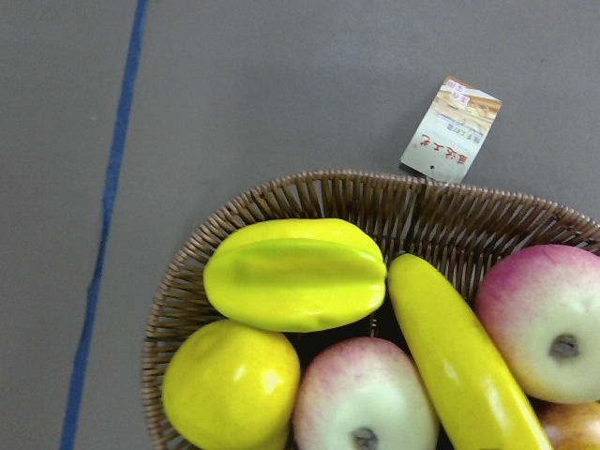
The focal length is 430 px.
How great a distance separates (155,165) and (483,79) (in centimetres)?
24.1

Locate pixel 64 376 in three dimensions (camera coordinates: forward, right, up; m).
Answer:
(0.305, -0.167, -0.108)

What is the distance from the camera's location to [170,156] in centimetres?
31.5

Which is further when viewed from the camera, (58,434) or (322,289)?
(58,434)

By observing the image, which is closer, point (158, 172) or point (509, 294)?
point (509, 294)

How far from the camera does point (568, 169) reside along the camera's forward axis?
0.293 meters

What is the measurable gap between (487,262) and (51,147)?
0.321 m

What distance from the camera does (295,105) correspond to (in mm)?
311

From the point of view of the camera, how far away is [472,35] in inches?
12.06

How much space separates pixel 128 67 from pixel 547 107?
30.1 cm

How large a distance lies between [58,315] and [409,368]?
0.245 meters

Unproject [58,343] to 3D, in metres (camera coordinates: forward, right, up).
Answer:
(0.308, -0.173, -0.085)

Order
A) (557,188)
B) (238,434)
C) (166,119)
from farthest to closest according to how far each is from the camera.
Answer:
1. (166,119)
2. (557,188)
3. (238,434)

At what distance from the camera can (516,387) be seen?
0.671 ft

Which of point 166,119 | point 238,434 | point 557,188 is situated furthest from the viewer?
point 166,119

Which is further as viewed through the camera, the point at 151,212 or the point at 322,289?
the point at 151,212

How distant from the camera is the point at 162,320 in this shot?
26.3 centimetres

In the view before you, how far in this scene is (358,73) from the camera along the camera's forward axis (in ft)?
1.016

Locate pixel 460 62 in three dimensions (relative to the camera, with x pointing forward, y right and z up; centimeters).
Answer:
(30.5, 11.2, 11.4)

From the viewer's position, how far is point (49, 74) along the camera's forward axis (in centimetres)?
32.8

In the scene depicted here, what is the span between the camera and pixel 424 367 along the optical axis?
0.722 feet

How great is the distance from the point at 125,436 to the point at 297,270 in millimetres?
184

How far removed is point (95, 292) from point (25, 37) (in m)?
0.205
